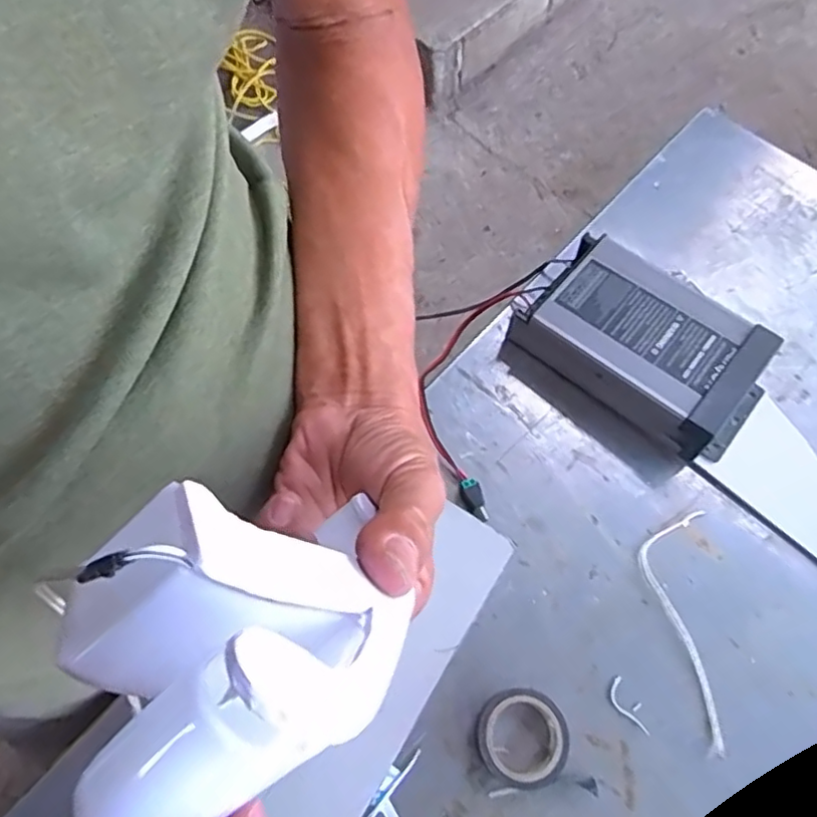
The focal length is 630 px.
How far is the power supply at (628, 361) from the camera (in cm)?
50.9
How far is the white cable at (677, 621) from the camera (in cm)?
44.6
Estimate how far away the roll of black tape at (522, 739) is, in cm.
40.5
